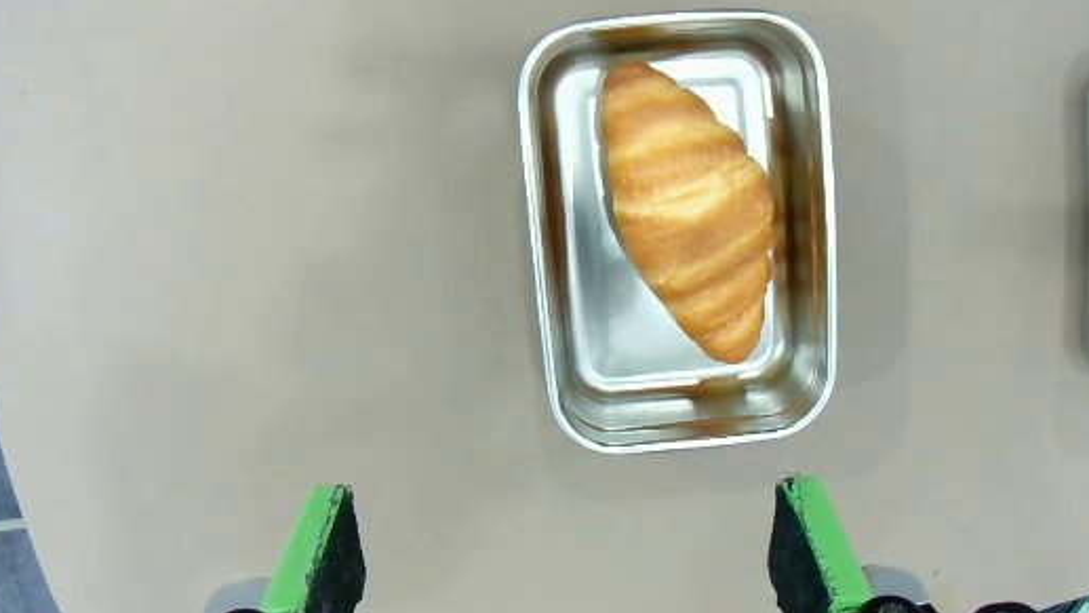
Input: Would a 3 cm slot accommodate the bread at x=694, y=207 widthwise?
Output: no
Input: How long is the bread at x=694, y=207 physically? (in centimeters) Tell me briefly.
Output: Judging from the image, the bread at x=694, y=207 is about 12.4 cm long.
Input: How far off is the bread at x=694, y=207 from the container at x=632, y=386? (in centimeters) Tell me briefly.
Output: Straight-line distance, the container at x=632, y=386 to the bread at x=694, y=207: 11.1 cm.
Input: camera to the container at x=632, y=386 distance pls
(in centimeters) Tell me briefly.
Output: From the viewpoint of this photo, the container at x=632, y=386 is 38.5 cm away.
Input: At what distance from the camera does the bread at x=694, y=207 appear? (in centimeters) Tell me briefly.
Output: The camera is separated from the bread at x=694, y=207 by 31.4 cm.
